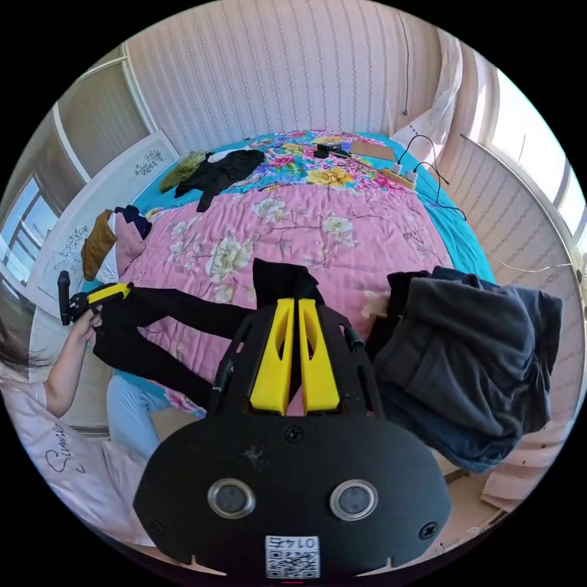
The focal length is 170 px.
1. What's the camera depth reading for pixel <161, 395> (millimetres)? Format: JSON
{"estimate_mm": 417}
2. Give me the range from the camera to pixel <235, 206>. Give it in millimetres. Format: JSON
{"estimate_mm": 638}
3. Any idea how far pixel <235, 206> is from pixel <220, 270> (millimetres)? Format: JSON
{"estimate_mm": 326}
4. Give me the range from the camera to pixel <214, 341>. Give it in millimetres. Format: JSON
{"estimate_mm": 416}
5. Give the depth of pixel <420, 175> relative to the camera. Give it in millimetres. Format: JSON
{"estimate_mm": 618}
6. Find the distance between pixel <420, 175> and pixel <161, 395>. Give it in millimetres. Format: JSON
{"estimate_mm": 1513}
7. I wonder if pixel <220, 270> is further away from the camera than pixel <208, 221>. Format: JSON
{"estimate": false}
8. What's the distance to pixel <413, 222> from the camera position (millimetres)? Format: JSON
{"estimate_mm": 499}
